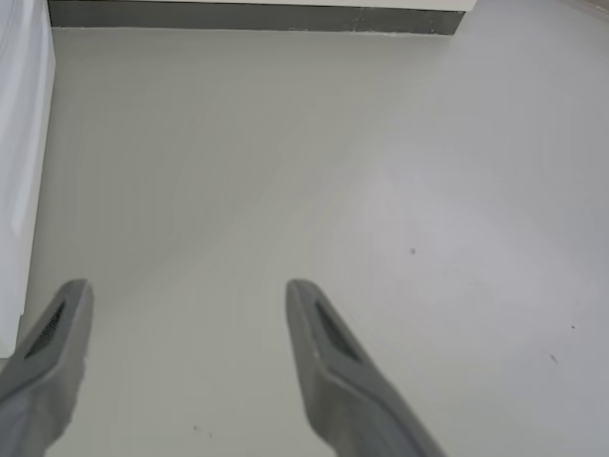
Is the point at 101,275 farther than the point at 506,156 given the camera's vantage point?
No

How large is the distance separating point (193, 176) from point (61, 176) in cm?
16.7

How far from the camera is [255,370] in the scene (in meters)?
0.473

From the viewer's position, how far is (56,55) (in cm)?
72.1

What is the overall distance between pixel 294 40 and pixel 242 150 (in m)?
0.298

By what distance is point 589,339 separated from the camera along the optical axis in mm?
601

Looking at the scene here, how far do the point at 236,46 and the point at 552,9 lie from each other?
67.0 centimetres

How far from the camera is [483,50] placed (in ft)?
3.161

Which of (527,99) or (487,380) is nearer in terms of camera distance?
(487,380)

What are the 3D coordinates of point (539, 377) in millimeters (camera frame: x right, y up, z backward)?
(234, -152, -552)

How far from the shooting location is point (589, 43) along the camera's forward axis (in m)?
1.060

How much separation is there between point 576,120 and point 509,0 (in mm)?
372

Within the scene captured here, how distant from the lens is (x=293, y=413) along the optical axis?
45.6 centimetres

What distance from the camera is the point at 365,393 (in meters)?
0.082

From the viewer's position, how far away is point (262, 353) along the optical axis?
1.597 ft

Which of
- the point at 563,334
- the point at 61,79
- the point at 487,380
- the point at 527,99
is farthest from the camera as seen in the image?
the point at 527,99

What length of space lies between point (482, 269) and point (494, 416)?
0.180m

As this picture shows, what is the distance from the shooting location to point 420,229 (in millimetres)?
648

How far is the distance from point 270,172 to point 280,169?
0.015 metres

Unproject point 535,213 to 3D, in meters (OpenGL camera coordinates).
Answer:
(0.289, 0.018, -0.716)

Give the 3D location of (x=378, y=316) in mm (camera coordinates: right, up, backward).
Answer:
(76, -94, -551)

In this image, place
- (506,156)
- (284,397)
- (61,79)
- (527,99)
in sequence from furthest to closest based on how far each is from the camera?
(527,99) → (506,156) → (61,79) → (284,397)
